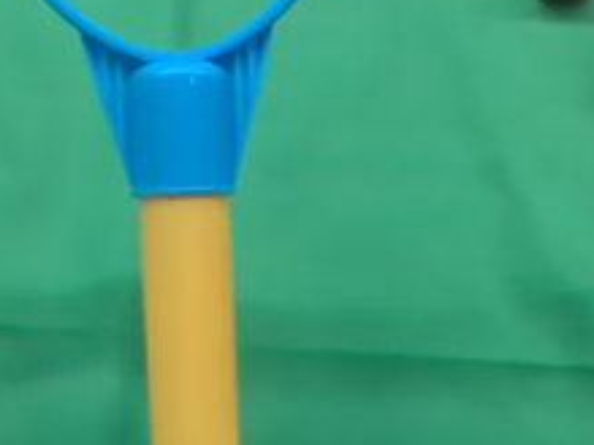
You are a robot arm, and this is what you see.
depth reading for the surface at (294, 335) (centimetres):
36.2
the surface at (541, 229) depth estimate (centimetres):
38.7
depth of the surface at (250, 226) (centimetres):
37.2
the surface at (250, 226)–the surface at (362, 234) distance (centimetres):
3.4
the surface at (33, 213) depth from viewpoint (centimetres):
36.1
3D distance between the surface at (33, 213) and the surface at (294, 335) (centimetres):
8.5
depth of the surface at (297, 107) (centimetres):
38.9
